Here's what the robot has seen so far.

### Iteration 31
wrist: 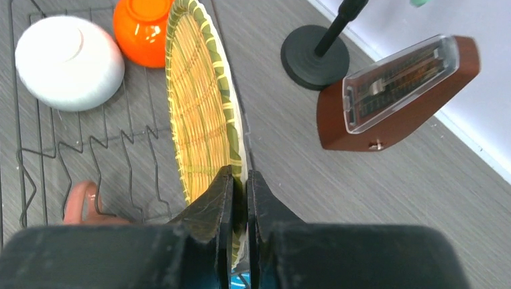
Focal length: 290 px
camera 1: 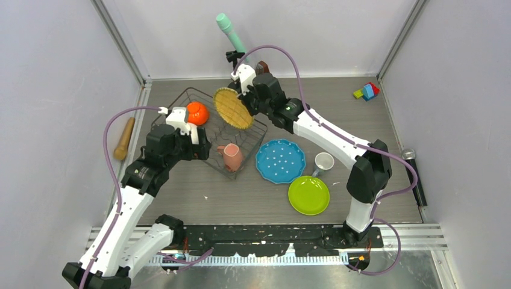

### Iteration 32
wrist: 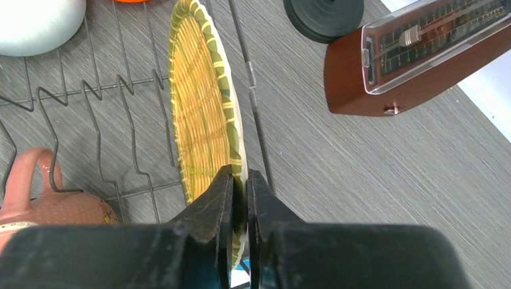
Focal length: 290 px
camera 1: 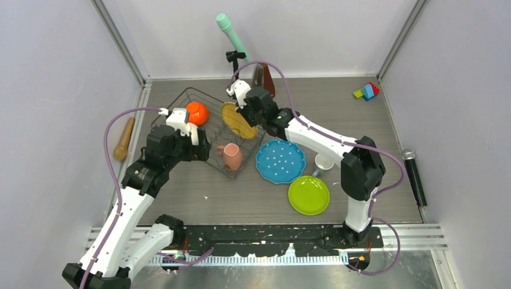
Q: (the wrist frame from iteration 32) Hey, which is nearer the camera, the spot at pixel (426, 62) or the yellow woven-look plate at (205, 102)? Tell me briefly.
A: The yellow woven-look plate at (205, 102), I think.
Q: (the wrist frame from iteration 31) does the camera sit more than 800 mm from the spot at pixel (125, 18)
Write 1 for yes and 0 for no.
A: 0
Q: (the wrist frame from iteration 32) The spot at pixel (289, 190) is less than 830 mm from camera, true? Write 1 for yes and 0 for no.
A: 1
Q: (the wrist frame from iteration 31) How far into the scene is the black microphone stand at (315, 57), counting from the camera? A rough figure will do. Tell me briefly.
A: 443 mm.
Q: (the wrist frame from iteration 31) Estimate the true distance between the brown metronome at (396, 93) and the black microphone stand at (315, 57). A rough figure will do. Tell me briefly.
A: About 166 mm.
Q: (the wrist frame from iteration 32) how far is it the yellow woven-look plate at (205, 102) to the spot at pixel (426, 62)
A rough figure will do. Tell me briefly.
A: Looks like 196 mm.
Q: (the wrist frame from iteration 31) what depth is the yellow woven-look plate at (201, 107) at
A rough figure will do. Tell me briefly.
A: Approximately 200 mm.
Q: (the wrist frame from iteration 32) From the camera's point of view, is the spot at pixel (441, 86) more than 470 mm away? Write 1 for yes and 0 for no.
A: 0
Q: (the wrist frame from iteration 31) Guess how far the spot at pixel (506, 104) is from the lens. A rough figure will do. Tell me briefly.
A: Roughly 411 mm.
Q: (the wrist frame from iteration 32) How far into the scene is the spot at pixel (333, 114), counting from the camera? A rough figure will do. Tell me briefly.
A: That's 369 mm.
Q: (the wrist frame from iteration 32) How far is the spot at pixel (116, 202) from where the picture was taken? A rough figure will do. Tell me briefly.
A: Its depth is about 292 mm.
